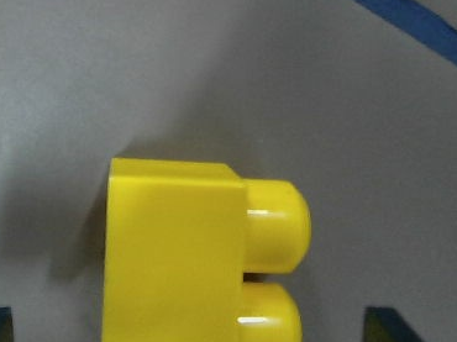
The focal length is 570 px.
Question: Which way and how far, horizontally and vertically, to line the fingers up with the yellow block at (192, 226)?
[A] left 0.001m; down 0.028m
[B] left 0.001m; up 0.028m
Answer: B

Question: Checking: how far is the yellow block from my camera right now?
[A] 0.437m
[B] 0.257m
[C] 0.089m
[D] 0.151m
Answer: D

